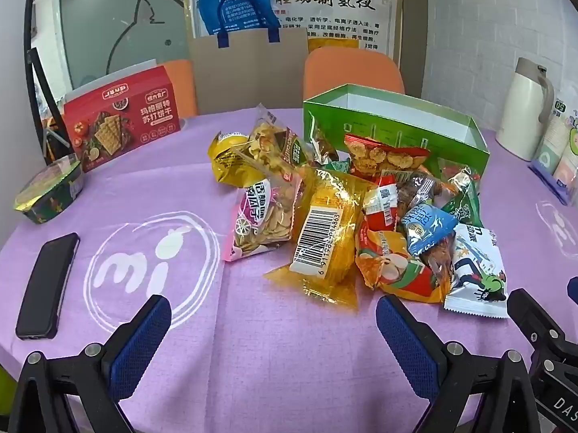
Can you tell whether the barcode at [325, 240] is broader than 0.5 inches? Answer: Yes
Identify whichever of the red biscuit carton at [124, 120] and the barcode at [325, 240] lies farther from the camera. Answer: red biscuit carton
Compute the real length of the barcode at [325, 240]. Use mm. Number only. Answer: 51
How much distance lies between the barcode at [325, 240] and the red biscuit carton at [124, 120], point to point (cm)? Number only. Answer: 44.5
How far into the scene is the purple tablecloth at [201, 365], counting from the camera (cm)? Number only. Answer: 14.4
